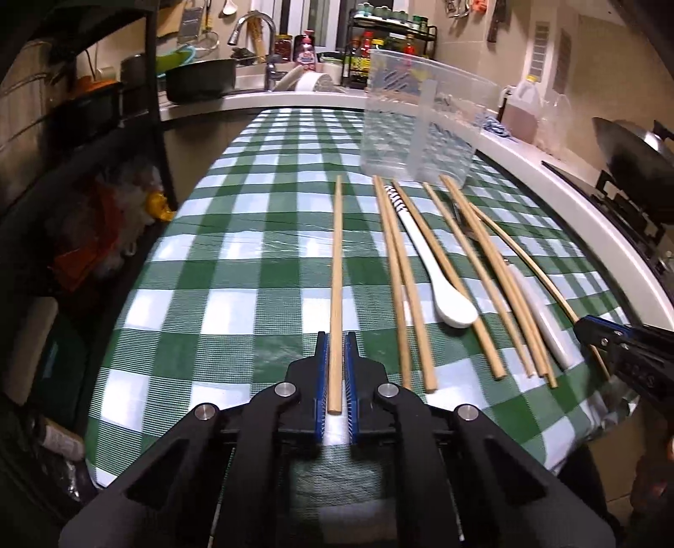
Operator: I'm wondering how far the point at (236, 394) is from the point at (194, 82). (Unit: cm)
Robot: 73.0
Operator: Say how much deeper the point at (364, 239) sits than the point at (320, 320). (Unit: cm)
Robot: 5.7
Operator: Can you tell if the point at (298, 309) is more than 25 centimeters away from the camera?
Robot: no
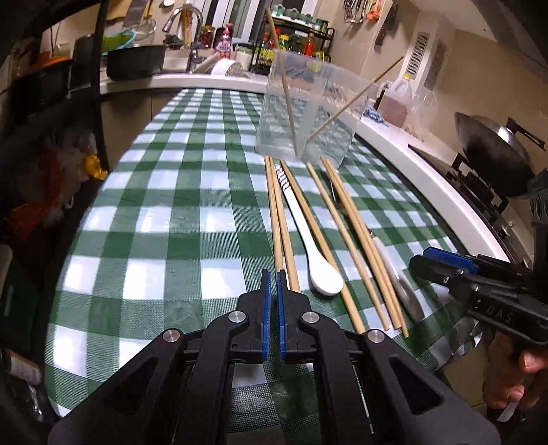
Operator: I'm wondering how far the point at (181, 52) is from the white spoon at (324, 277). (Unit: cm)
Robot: 132.1
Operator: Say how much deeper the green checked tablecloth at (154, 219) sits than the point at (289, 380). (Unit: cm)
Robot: 6.4
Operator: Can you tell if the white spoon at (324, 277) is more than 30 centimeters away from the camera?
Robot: no
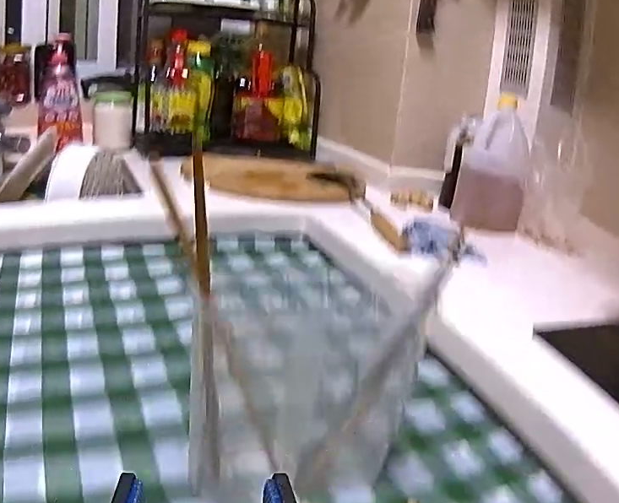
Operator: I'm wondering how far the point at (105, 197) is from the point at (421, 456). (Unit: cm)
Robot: 62.5
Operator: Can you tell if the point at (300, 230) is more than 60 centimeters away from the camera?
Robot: yes
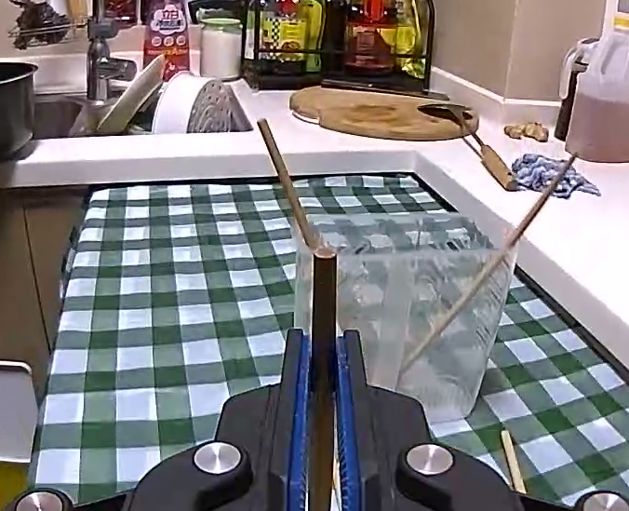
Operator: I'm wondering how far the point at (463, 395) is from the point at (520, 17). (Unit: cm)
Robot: 76.7
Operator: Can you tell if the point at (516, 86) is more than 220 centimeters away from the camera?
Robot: no
